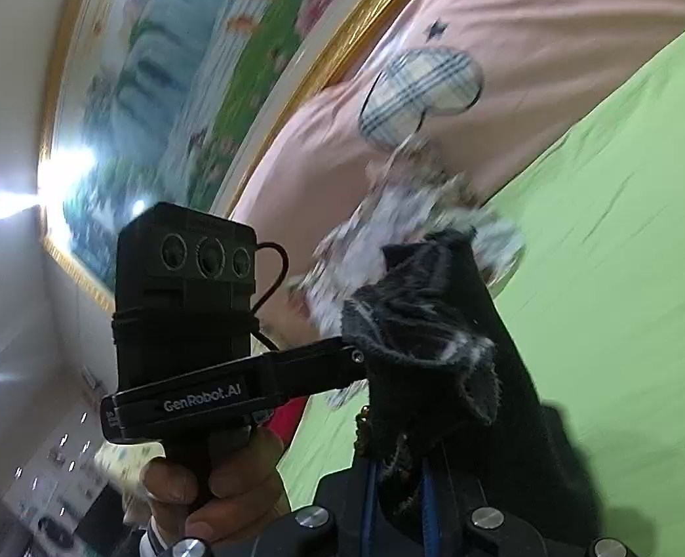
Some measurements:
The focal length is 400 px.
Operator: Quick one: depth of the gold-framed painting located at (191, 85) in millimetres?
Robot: 960 mm
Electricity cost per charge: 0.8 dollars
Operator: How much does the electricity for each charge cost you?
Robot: 0.8 dollars
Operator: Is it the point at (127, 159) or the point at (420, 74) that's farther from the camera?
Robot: The point at (127, 159)
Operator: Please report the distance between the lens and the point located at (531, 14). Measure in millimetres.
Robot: 457 mm
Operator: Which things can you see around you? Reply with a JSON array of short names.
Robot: ["black handheld device", "hand", "black cloth", "green sheet", "pink bedding with a plaid heart", "crumpled pale cloth", "framed painting"]
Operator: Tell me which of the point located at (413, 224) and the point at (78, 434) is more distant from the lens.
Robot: The point at (78, 434)
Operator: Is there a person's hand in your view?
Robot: Yes, on the left
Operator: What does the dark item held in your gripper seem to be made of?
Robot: Fabric
